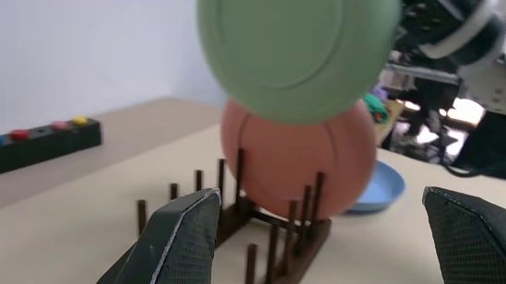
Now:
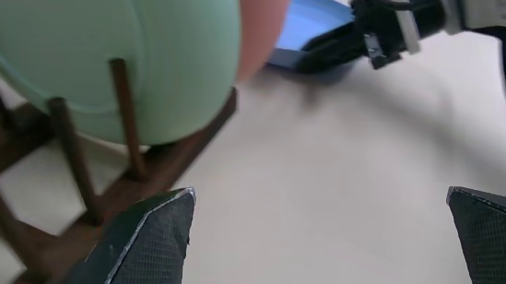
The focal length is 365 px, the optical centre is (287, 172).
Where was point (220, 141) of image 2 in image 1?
[321, 251]
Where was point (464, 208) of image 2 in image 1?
on the gripper
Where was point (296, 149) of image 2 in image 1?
[374, 258]
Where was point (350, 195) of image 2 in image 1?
out of view
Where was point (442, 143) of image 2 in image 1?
hidden
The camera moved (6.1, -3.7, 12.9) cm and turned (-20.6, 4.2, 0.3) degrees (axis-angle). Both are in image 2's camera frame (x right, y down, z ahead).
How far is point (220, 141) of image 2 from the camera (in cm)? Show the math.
Same point in image 1: (321, 251)
Lens distortion: small
Without the rotation = (321, 251) rotated by (20.6, -4.2, -0.3) degrees = (294, 118)
Disparity in x = 294 - 220 = 74 px
Pixels from centre = 294 - 287 = 7 px
Depth = (focal length * move right - pixels from centre * move ahead) / disparity = (365 * 6.1 - 7 * 12.9) / 74 = (2226.5 - 90.3) / 74 = 2136.2 / 74 = 28.9 cm
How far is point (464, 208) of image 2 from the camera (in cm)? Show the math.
Same point in image 1: it moves with the camera, so can't triangulate
Estimated depth: about 9.1 cm
